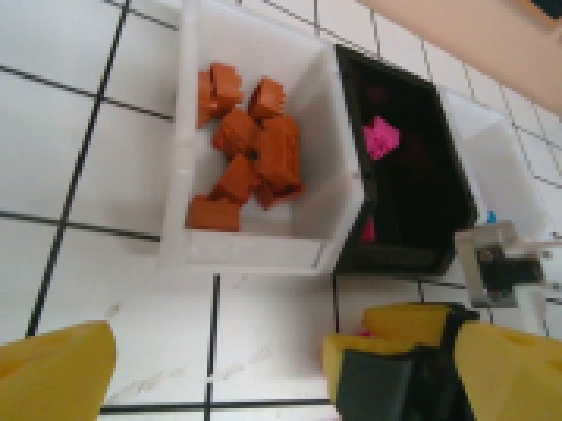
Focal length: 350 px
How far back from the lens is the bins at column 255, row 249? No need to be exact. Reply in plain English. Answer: It's roughly 22 cm from the lens.
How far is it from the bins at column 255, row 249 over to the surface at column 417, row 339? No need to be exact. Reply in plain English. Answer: roughly 13 cm
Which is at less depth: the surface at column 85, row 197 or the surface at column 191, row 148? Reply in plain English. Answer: the surface at column 191, row 148
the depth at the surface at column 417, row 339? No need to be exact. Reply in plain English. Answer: 24 cm.
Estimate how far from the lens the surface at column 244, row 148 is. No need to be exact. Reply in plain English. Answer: Looks like 26 cm.
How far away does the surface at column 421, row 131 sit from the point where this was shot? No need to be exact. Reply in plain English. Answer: Its depth is about 33 cm.
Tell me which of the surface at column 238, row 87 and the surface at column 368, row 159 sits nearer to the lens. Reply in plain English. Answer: The surface at column 368, row 159 is in front.
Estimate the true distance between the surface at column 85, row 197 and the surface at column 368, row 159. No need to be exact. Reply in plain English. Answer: That's roughly 19 cm.
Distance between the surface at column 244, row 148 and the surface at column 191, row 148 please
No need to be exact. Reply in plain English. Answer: The distance is about 8 cm.
